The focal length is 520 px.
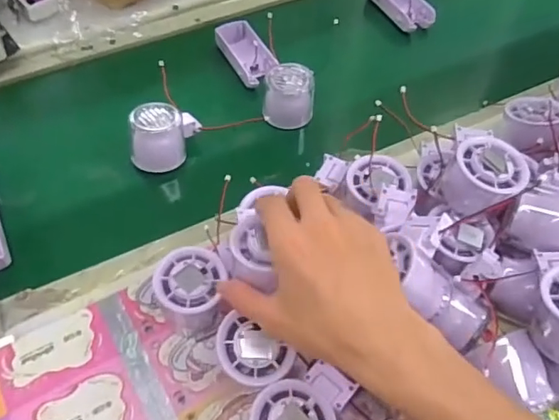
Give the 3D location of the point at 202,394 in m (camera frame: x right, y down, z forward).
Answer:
(-0.062, 0.147, 0.422)

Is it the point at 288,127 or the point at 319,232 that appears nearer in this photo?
the point at 319,232

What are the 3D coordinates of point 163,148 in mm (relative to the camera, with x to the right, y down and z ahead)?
(-125, -66, 556)

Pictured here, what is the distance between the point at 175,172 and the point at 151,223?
0.205 feet

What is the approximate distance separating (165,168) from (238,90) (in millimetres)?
162

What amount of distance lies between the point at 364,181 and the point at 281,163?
17.9cm

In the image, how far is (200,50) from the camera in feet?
2.224

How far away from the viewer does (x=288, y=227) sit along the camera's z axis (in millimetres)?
341

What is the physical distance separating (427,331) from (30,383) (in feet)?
1.007

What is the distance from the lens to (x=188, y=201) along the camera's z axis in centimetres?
59.7

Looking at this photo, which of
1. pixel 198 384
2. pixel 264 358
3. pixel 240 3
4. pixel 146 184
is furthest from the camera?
pixel 240 3

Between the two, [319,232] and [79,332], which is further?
[79,332]

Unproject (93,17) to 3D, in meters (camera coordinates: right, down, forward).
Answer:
(-0.254, -0.262, 0.695)

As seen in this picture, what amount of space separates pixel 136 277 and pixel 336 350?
23.0 centimetres

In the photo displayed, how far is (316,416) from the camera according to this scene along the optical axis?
371 mm

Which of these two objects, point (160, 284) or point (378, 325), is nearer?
point (378, 325)

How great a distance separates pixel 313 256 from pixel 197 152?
301 millimetres

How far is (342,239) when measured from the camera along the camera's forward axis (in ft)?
1.107

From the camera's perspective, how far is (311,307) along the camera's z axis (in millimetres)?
321

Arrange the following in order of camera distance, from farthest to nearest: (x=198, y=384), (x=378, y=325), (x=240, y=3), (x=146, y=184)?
(x=240, y=3)
(x=146, y=184)
(x=198, y=384)
(x=378, y=325)

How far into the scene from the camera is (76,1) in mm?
709

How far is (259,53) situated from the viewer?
64.3 centimetres

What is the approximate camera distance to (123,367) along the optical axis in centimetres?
42.6
